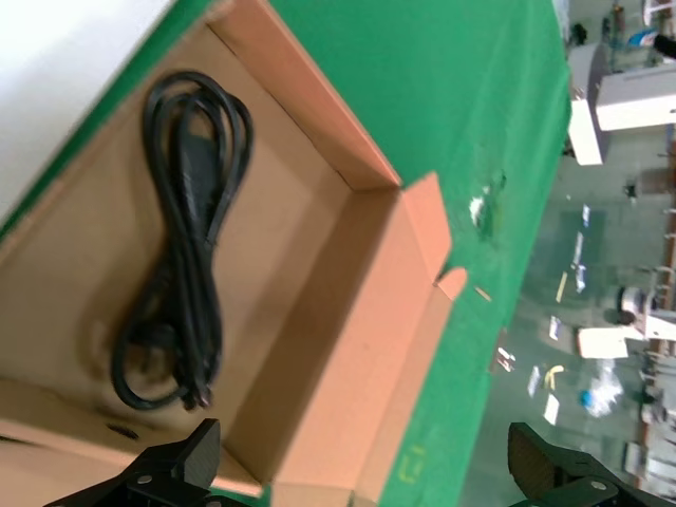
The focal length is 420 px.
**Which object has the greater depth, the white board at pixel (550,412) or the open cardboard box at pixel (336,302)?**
white board

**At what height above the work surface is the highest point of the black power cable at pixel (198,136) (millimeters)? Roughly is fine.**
51

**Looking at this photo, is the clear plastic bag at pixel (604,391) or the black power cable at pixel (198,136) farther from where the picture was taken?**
clear plastic bag

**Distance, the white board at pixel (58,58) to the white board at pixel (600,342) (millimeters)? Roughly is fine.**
4202

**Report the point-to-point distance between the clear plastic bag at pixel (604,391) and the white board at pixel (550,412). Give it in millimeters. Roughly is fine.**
1551

